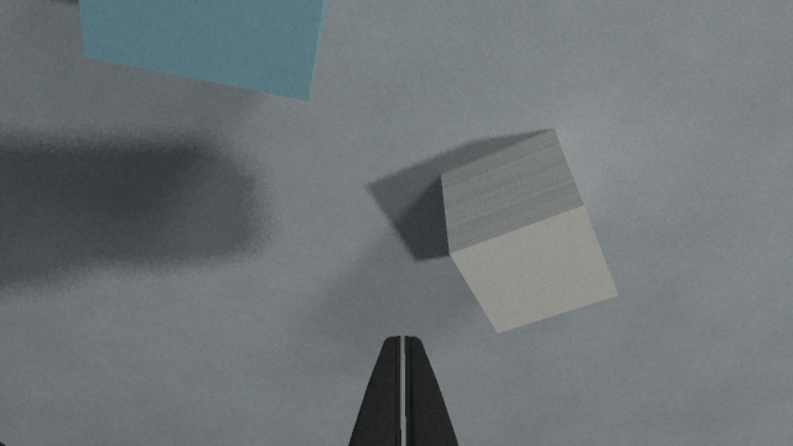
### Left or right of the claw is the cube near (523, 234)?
Right

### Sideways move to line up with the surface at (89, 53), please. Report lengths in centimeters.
Left 6 cm

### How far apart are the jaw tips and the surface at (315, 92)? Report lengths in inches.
3 in

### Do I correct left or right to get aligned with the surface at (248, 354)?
Left

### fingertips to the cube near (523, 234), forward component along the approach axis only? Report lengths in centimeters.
4 cm

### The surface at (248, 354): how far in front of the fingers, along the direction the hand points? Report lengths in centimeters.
7 cm

